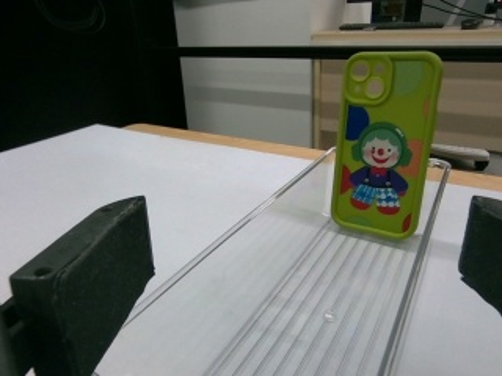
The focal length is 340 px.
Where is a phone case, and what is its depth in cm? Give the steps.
Pixel: (389, 90)
Edges: (372, 232), (395, 51)
Apparent size = √((395 - 372)² + (232 - 51)²) = 182 px
Actual size ≈ 14.9 cm
Distance = focal length × actual size / apparent size = 340 × 14.9 / 182 = 27.8 cm
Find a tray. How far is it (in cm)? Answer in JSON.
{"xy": [286, 301], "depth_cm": 23.9}
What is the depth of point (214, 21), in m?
1.608
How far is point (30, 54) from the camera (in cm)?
127.7
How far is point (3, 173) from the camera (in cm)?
47.8
